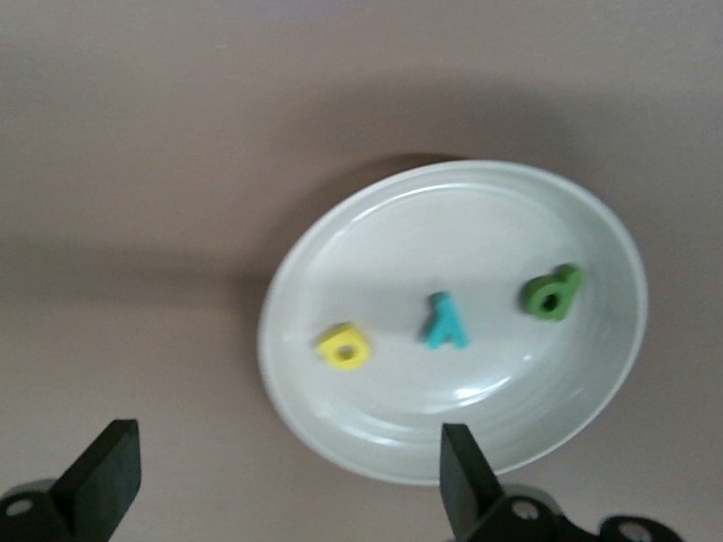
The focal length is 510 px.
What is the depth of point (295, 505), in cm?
34.7
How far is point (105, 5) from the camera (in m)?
0.220
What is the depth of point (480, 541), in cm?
9.5
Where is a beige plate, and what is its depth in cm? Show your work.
Pixel: (391, 259)
Edge pixels: (260, 353), (645, 288)
Apparent span = √((645 − 260)² + (353 − 288)²) = 390 px
True span ≈ 19.7 cm
Distance = focal length × true span / apparent span = 510 × 19.7 / 390 = 25.8 cm
